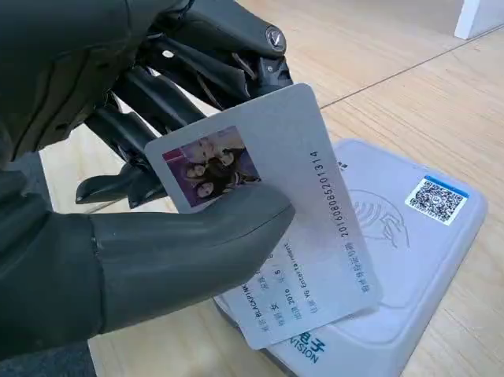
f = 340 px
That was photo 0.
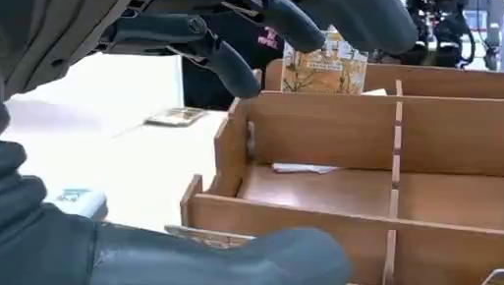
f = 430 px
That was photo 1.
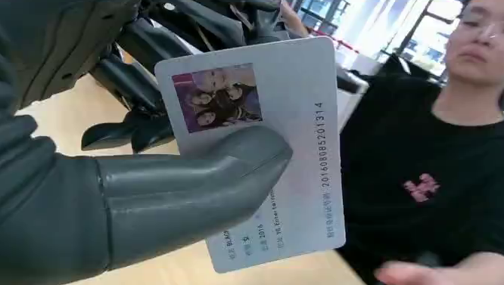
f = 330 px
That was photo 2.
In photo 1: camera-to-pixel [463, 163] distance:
27cm
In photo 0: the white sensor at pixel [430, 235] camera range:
15cm
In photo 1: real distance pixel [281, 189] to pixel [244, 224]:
7cm
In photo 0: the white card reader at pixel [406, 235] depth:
15cm
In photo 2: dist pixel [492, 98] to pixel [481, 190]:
16cm
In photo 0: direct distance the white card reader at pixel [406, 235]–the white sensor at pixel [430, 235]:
1cm
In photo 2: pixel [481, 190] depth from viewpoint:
53cm
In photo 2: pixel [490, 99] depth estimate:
55cm
